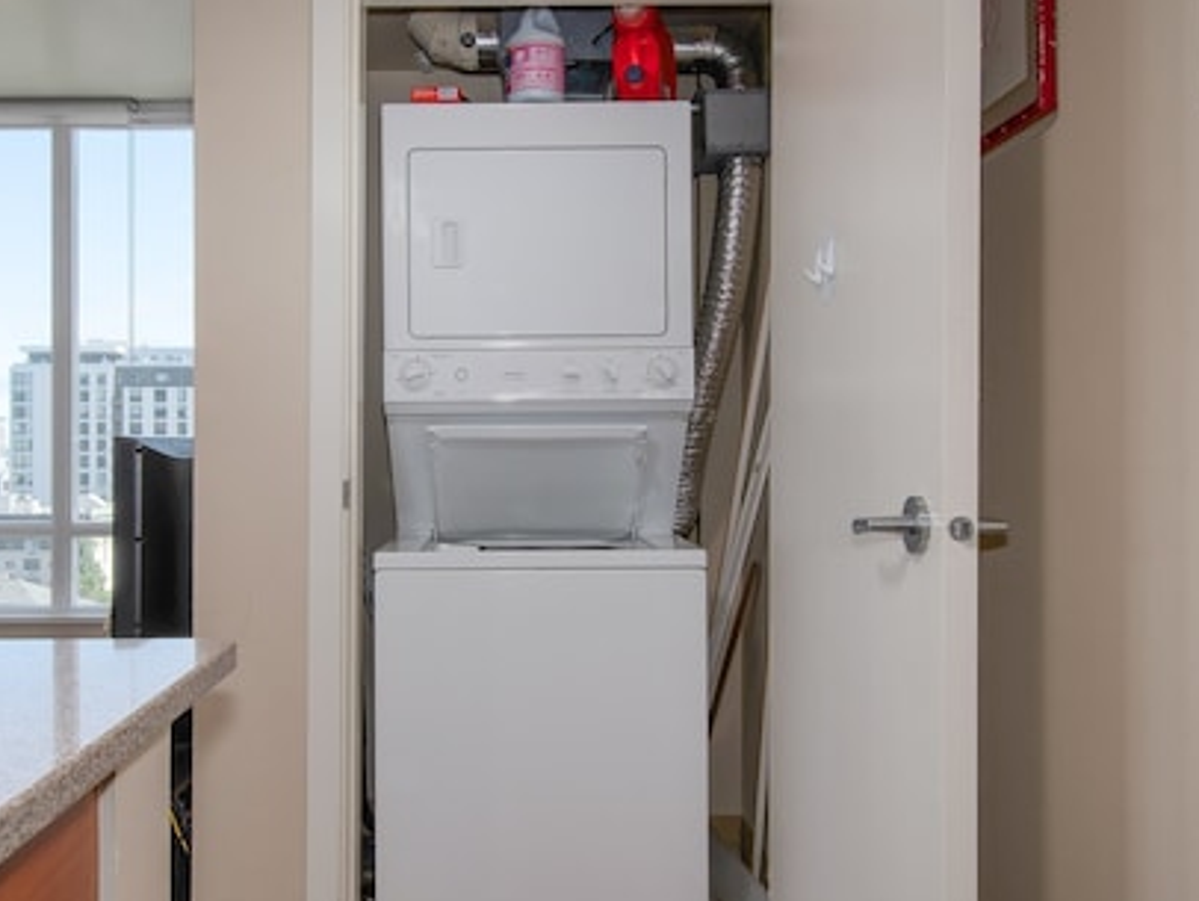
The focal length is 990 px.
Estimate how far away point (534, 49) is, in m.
2.127
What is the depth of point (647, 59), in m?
2.131
